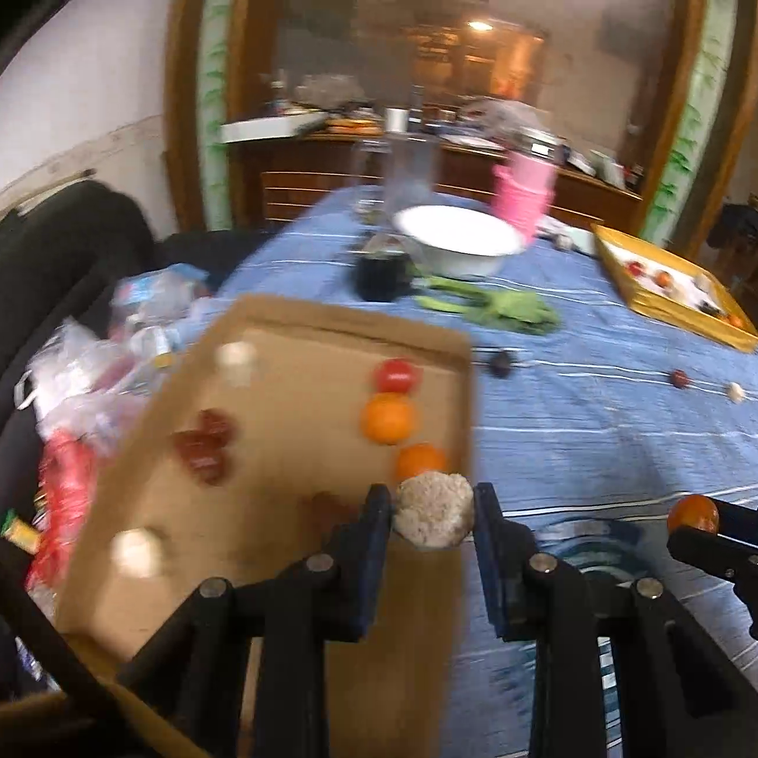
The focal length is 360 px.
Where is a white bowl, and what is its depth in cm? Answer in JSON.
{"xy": [479, 238], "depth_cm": 42.4}
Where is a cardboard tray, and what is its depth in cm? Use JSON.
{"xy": [301, 443], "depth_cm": 22.3}
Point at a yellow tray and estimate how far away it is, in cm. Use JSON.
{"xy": [658, 306], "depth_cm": 41.5}
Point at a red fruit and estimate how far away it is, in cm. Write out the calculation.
Pixel: (395, 375)
Edge pixels: (375, 374), (419, 376)
Size in the image = √((419 − 375)² + (376 − 374)²) = 44 px
Real size ≈ 3.1 cm
Depth = focal length × real size ÷ size in the image = 360 × 3.1 ÷ 44 = 25.4 cm
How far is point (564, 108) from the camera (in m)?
0.788
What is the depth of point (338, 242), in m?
0.412
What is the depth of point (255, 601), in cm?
6.6
